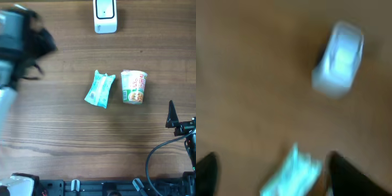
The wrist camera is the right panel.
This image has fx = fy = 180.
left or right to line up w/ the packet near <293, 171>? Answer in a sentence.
With the gripper as reference, the packet near <293, 171> sits to the right.
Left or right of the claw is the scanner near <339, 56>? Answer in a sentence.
In this image, the scanner near <339, 56> sits on the gripper's right.
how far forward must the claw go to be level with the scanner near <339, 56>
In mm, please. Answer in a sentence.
Projected onto the approach axis, the distance from the fingertips to the scanner near <339, 56> comes to 361 mm.
